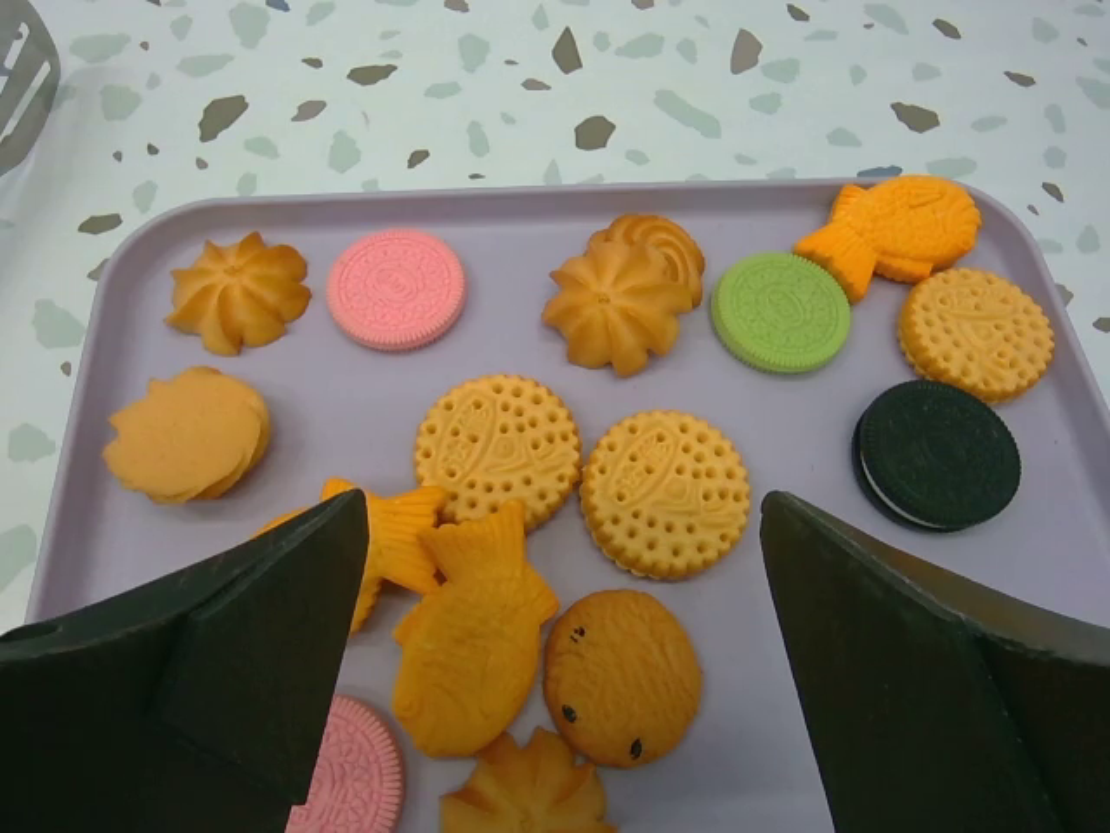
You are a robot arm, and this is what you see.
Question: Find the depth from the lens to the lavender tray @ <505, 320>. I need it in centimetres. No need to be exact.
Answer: 22

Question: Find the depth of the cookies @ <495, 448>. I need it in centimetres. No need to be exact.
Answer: 19

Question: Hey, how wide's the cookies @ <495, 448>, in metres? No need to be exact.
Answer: 0.05

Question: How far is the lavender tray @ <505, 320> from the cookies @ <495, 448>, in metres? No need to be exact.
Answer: 0.05

